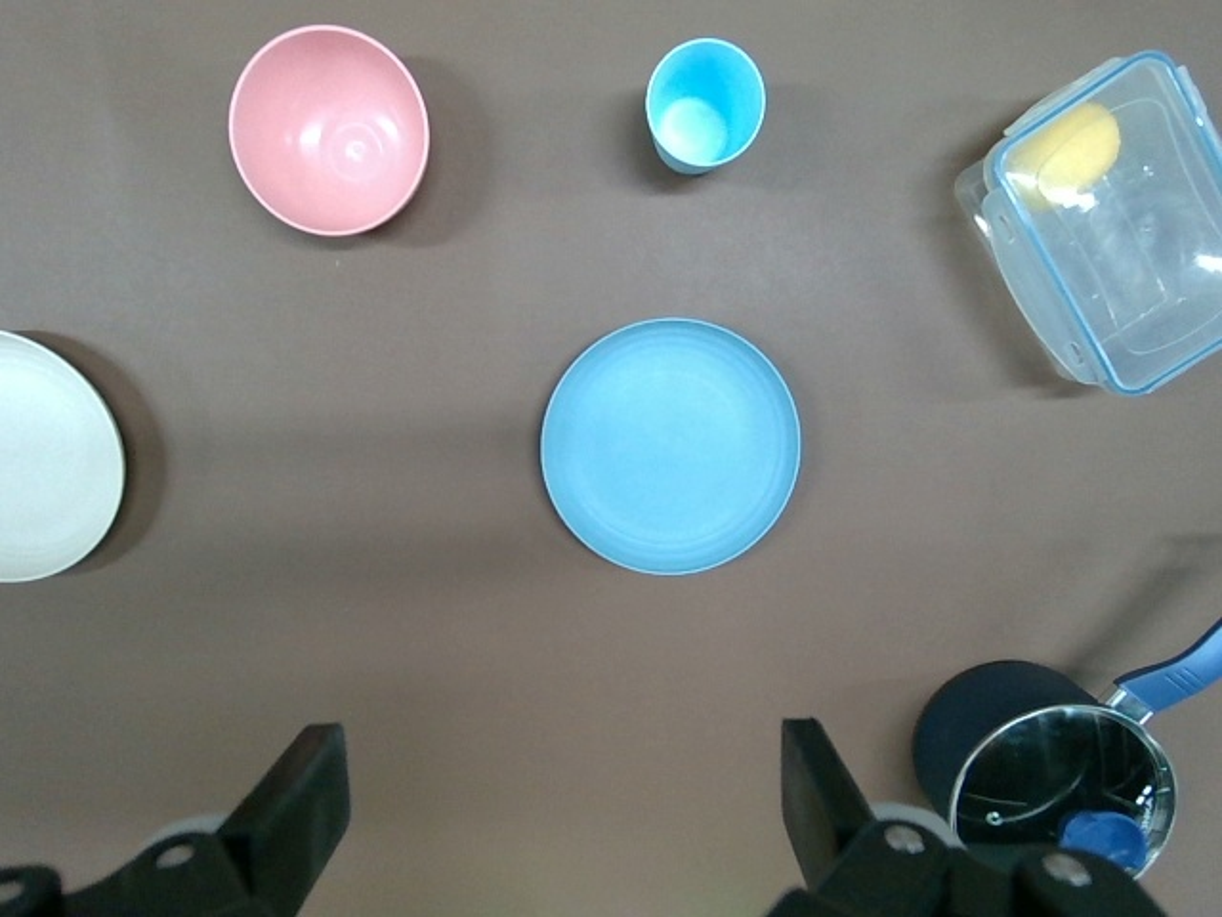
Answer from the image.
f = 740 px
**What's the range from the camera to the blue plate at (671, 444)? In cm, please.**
The camera is separated from the blue plate at (671, 444) by 59.0 cm.

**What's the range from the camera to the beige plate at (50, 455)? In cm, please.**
The camera is separated from the beige plate at (50, 455) by 56.4 cm.

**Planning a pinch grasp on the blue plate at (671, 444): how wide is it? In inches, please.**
The blue plate at (671, 444) measures 8.1 in across.

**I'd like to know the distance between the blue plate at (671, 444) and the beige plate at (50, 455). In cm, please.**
The actual distance between the blue plate at (671, 444) and the beige plate at (50, 455) is close to 48.0 cm.

